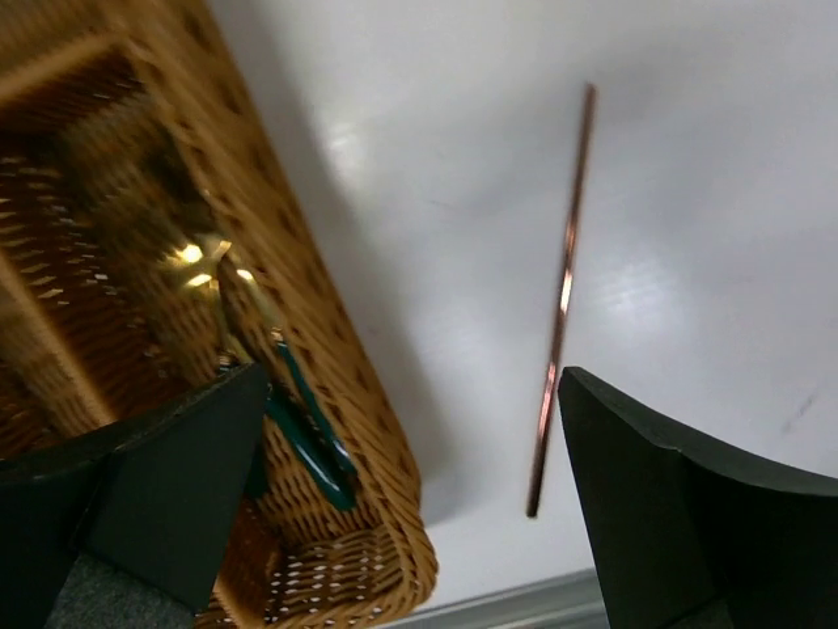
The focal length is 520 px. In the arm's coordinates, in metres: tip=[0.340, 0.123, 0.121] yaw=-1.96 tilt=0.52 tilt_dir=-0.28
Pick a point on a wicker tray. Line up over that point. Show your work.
Wicker tray: at (111, 81)
Spot straight below the gripper: (434, 274)
Error right in the image ~ -0.119 m
Error up in the image ~ 0.084 m
Image right, in the arm's axes = (cos(yaw), sin(yaw)) = (cos(-1.96), sin(-1.96)) = (-0.379, -0.925)
Image up, in the arm's axes = (-sin(yaw), cos(yaw)) = (0.925, -0.379)
Move = error right * image right + error up * image up = -0.119 * (-0.379, -0.925) + 0.084 * (0.925, -0.379) = (0.123, 0.078) m
New position = tip + move = (0.340, 0.123) + (0.123, 0.078) = (0.463, 0.201) m
Distance to move = sqrt(0.123**2 + 0.078**2) = 0.146 m
Lined up already (within 0.02 m)? 0.146 >= 0.02, so no
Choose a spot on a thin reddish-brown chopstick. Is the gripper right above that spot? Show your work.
Thin reddish-brown chopstick: at (571, 229)
Spot straight below the gripper: (434, 274)
Error right in the image ~ 0.063 m
Error up in the image ~ 0.023 m
Image right, in the arm's axes = (cos(yaw), sin(yaw)) = (cos(-1.96), sin(-1.96)) = (-0.379, -0.925)
Image up, in the arm's axes = (-sin(yaw), cos(yaw)) = (0.925, -0.379)
Move = error right * image right + error up * image up = 0.063 * (-0.379, -0.925) + 0.023 * (0.925, -0.379) = (-0.003, -0.067) m
New position = tip + move = (0.340, 0.123) + (-0.003, -0.067) = (0.337, 0.056) m
Distance to move = sqrt((-0.003)**2 + (-0.067)**2) = 0.067 m
Lined up (within 0.02 m)? 0.067 >= 0.02, so no
